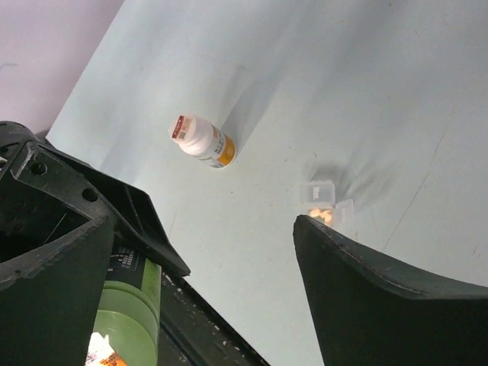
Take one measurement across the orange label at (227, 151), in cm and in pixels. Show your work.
Physical size ≈ 3.8 cm
Opposite edges: (223, 165), (232, 139)
Size in pixels = sqrt((232 - 223)^2 + (165 - 139)^2) = 28 px
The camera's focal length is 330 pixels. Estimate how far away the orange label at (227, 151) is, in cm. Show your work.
Depth = focal length * physical size / size in pixels = 330 * 3.8 / 28 = 44.8 cm
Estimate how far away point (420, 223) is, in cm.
34.2
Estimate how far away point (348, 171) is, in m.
0.39
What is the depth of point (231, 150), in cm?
46.4
